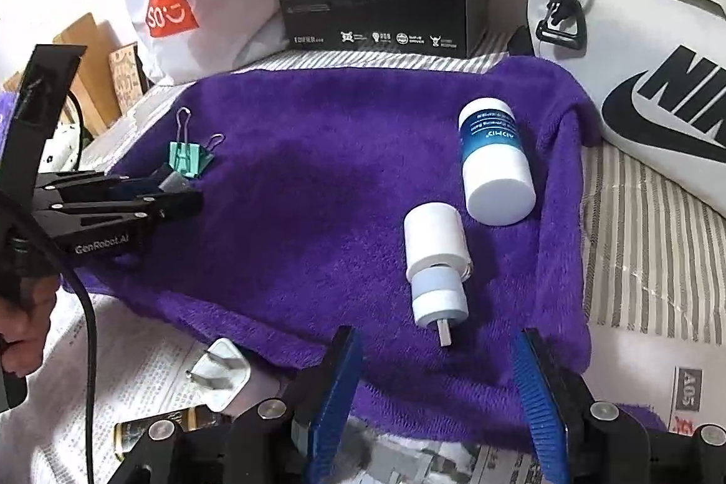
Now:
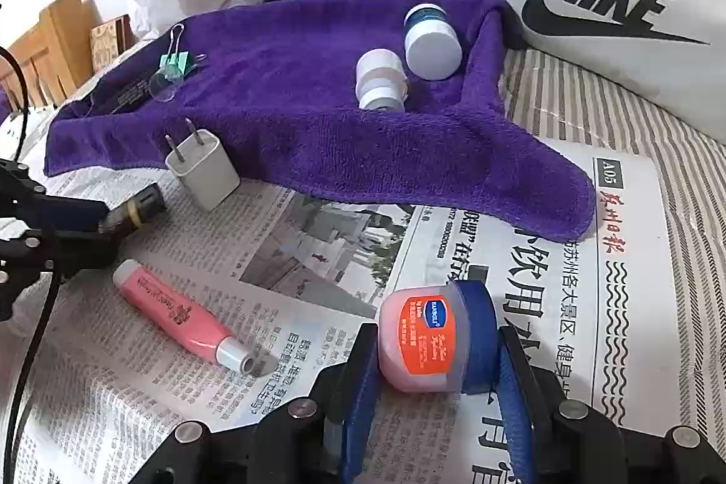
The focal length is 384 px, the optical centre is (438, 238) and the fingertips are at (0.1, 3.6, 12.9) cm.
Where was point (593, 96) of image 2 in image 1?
[679, 230]
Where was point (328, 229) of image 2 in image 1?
[388, 470]
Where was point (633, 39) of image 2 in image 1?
out of view
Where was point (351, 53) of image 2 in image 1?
[394, 162]
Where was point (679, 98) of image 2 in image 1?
out of view
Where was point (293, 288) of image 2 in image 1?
out of view
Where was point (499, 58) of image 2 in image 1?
[578, 196]
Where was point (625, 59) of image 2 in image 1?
[721, 187]
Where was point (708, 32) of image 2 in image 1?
out of view
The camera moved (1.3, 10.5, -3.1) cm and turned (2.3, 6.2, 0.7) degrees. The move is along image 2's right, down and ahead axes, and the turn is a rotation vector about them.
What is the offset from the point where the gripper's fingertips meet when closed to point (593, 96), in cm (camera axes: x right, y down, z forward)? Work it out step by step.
Match in image 1: (679, 230)
Lens distortion: too large to triangulate
Estimated depth ≈ 24.5 cm
Right of the camera ≈ 11.0 cm
Down from the camera ≈ -10.1 cm
Offset = (right, down, depth) − fingertips = (11.0, -10.1, 24.5) − (0.1, 3.6, 12.9) = (10.9, -13.7, 11.6) cm
If I closed now, would that point be between the fingertips? no
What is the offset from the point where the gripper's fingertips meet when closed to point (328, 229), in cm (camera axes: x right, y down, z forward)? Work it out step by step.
Match in image 1: (388, 470)
Lens distortion: too large to triangulate
Estimated depth ≈ 16.0 cm
Right of the camera = (x − centre x) × depth / focal length = (328 − 438) × 16.0 / 384 = -4.6 cm
Down from the camera = (y − centre y) × depth / focal length = (229 − 238) × 16.0 / 384 = -0.4 cm
Offset = (right, down, depth) − fingertips = (-4.6, -0.4, 16.0) − (0.1, 3.6, 12.9) = (-4.7, -4.0, 3.1) cm
If I closed now, would that point be between the fingertips? no
